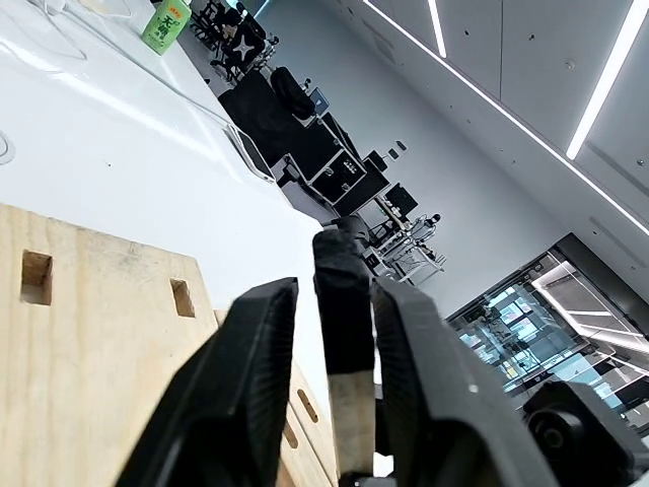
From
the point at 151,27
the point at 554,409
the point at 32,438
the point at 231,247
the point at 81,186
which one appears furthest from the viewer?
the point at 151,27

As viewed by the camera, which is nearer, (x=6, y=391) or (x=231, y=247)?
(x=6, y=391)

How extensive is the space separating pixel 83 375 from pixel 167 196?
25.3 cm

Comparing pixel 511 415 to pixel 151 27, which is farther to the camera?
pixel 151 27

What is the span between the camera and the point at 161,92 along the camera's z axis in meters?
0.576

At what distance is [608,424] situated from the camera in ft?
0.476

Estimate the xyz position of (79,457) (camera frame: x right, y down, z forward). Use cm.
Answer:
(-10.5, 8.0, 12.7)

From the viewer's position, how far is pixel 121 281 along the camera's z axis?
7.88 inches

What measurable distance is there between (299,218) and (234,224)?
0.948ft

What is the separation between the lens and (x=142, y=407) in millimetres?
160

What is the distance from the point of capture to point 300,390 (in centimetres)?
27.5

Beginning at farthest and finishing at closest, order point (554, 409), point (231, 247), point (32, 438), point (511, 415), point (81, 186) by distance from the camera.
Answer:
point (231, 247) → point (81, 186) → point (554, 409) → point (32, 438) → point (511, 415)

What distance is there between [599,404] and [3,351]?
0.928 feet

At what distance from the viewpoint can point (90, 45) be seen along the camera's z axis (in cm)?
47.5

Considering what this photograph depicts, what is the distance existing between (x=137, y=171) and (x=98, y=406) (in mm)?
279

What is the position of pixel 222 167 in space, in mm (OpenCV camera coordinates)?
(-195, -175, 553)

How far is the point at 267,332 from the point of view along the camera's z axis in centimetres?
7.0

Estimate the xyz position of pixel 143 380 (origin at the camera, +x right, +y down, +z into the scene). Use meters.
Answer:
(-0.103, 0.064, 0.169)

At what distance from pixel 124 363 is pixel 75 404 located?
30mm

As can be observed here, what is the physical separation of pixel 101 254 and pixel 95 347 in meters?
0.070

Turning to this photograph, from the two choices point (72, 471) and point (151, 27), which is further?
point (151, 27)

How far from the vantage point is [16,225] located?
171 mm

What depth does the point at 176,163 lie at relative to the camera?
426mm
